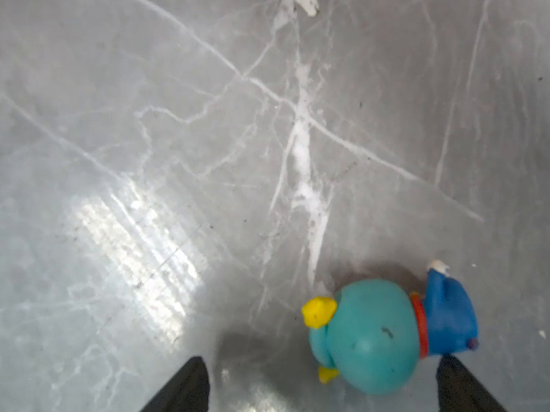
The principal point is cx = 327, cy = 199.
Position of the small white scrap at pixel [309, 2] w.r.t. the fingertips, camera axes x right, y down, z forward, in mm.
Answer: [-5, -109, 11]
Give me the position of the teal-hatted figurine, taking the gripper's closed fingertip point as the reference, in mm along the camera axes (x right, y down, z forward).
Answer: [15, -16, -8]
